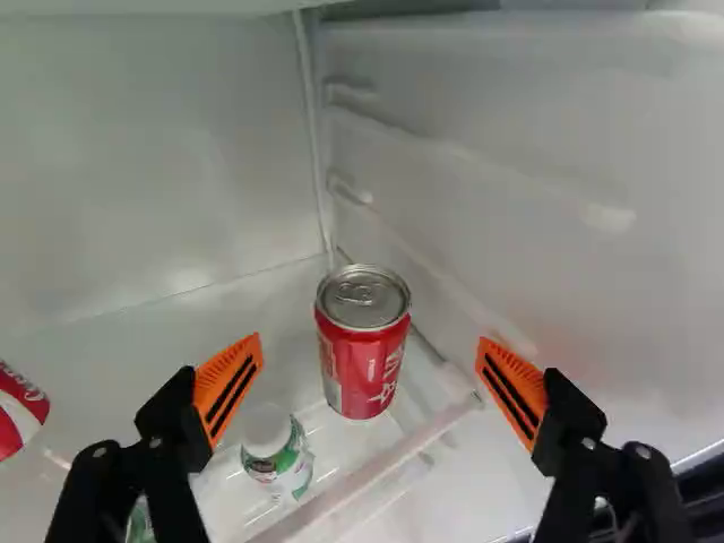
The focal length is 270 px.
### I want to know how far the small rounded bottle near (276, 455) is from the camera. (Unit: millimetres) Digits only.
223

### Distance to pixel (402, 481) exceeds distance to pixel (93, 454) by how much, in millimetres? Digits only.
226

### What's the length of the vector from the shiny red aluminium can near (362, 351) to the small rounded bottle near (276, 455), in millimetres? Digits only.
153

### What depth does the camera see the shiny red aluminium can near (362, 351) at, in millimetres? Digits only.
143

### Work out which of pixel (606, 217) and pixel (423, 206) is closer to the camera.
pixel (606, 217)

